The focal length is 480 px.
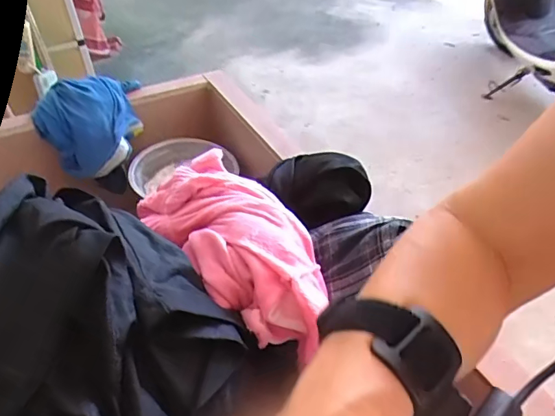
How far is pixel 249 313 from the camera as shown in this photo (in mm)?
361

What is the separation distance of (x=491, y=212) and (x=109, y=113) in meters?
0.61

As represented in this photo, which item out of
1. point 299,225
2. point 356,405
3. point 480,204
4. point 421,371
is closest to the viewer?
point 356,405

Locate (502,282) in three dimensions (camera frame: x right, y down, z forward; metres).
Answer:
(0.118, 0.039, 0.249)

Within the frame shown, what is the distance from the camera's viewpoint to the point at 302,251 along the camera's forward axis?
1.281 ft

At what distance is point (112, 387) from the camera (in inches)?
11.08

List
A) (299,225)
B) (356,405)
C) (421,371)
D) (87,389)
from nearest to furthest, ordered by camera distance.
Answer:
(356,405)
(421,371)
(87,389)
(299,225)

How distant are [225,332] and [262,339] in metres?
0.04

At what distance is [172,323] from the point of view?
0.31m

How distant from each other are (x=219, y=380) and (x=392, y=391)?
0.497 feet

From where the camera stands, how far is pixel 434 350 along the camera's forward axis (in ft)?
0.67

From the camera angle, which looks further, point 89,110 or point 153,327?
point 89,110

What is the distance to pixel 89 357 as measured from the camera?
279mm

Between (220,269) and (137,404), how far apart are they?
0.379ft

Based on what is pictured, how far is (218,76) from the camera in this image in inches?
99.92

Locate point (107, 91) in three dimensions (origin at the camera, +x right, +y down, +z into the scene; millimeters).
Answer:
(-259, -178, 725)

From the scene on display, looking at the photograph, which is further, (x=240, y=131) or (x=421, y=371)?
(x=240, y=131)

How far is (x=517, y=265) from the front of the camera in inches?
9.69

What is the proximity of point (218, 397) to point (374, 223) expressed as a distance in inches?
8.33

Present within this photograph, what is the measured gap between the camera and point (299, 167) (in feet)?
1.67

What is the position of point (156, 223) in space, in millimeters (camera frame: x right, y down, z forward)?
(-109, 14, 428)

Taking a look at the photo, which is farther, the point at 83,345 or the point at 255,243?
the point at 255,243

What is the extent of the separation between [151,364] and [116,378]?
23 mm
